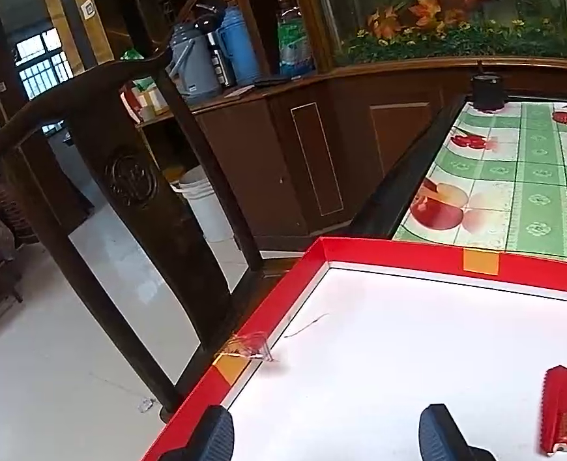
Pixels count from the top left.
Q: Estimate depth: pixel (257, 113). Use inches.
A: 59.0
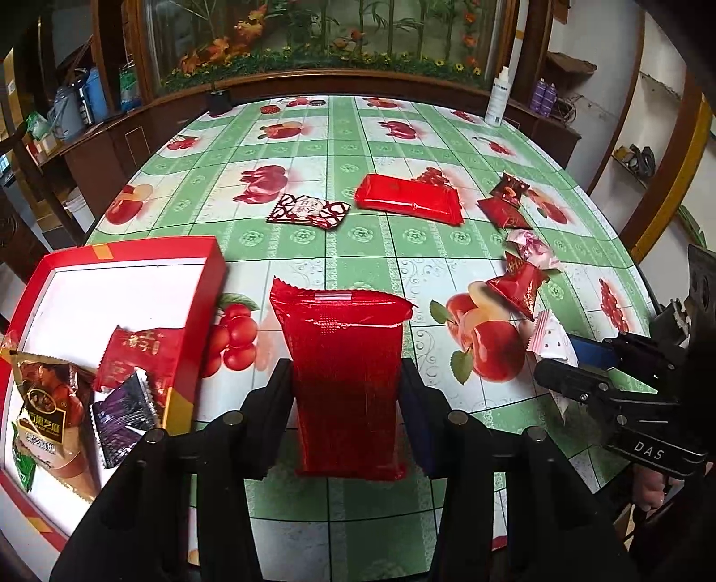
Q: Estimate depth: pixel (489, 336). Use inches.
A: 7.5
